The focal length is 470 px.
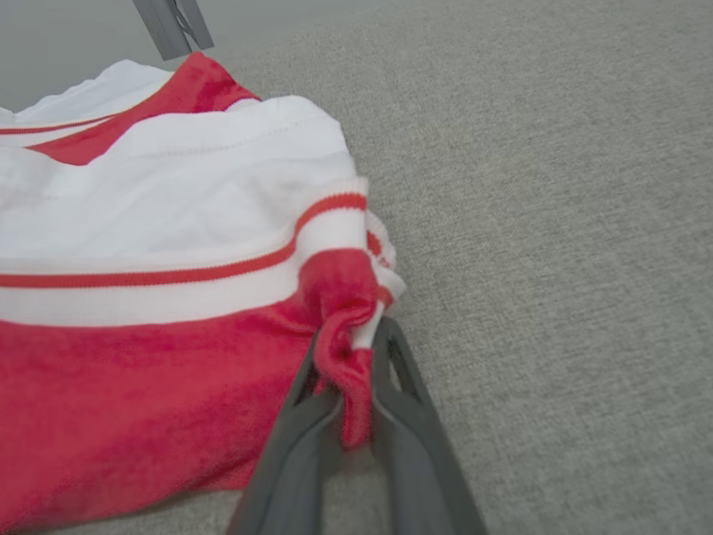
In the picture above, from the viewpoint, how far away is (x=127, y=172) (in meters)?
0.154

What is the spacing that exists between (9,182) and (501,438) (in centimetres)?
17.4

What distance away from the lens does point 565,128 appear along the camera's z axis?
0.168m

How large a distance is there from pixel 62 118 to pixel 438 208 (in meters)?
0.193

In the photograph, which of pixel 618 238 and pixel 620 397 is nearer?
pixel 620 397

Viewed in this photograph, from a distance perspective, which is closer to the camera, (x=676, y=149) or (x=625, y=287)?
(x=625, y=287)

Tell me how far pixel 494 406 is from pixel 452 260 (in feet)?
0.145

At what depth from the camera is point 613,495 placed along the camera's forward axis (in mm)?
95

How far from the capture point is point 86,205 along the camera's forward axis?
151 mm

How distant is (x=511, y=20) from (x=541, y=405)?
0.208 metres

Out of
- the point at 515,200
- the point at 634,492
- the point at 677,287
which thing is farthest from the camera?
the point at 515,200

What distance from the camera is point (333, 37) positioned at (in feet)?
0.871

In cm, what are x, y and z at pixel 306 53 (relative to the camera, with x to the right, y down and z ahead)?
(-2.8, -12.0, 25.5)

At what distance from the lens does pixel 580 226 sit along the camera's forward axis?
0.137 metres

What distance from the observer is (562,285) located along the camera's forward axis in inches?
4.95

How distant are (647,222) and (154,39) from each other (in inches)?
22.18

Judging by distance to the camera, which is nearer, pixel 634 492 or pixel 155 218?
pixel 634 492

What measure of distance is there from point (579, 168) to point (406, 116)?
0.070 m

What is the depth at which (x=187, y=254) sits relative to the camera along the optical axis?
0.420ft

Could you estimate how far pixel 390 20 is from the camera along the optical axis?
0.271m

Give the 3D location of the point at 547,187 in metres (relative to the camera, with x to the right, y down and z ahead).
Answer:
(0.061, -0.026, 0.150)

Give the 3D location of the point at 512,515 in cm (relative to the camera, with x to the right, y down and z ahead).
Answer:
(3.2, 5.0, 9.6)

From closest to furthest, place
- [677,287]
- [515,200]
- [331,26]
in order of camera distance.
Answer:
[677,287], [515,200], [331,26]
